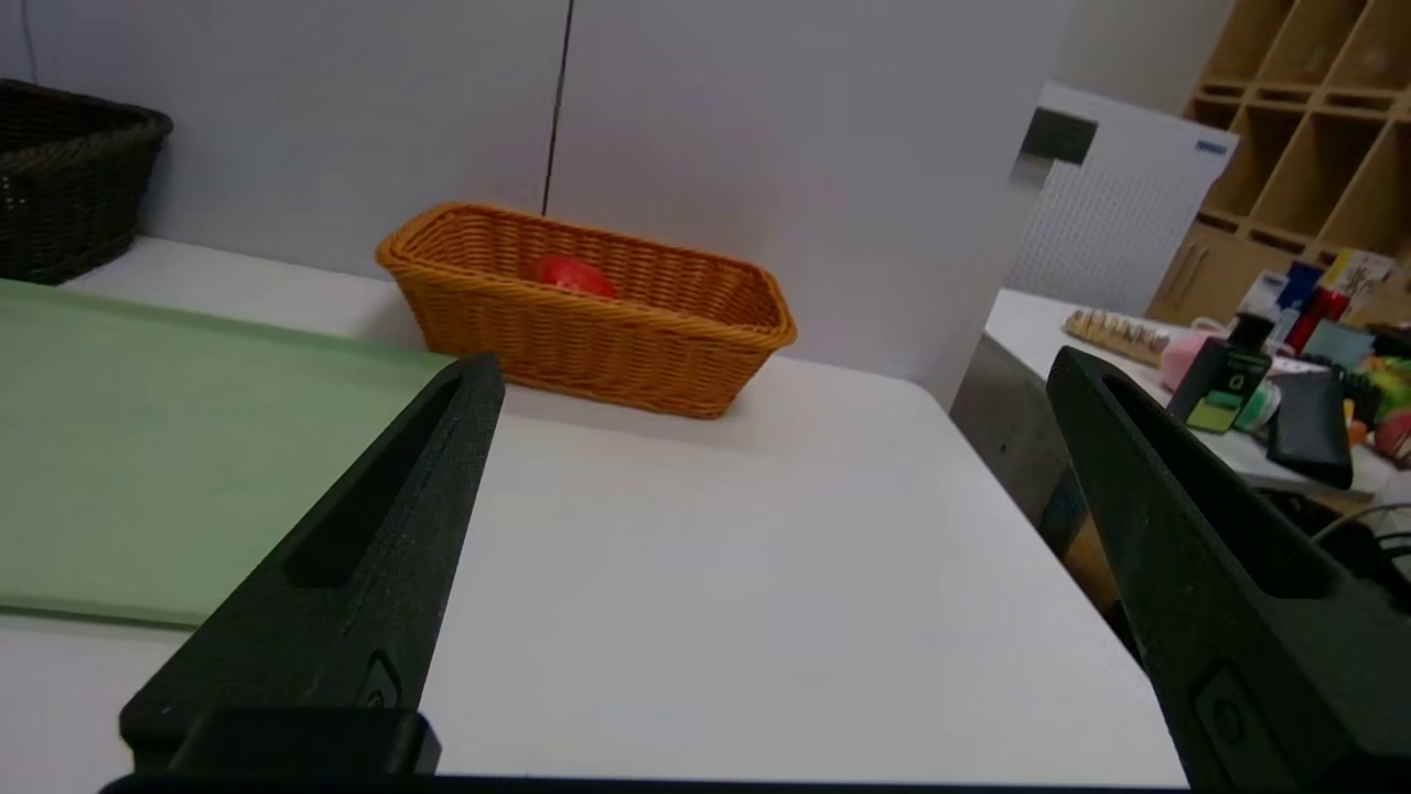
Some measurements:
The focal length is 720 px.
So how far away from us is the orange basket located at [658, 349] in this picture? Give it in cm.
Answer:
49.5 centimeters or so.
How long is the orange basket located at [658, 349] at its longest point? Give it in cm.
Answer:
25.5 centimeters end to end.
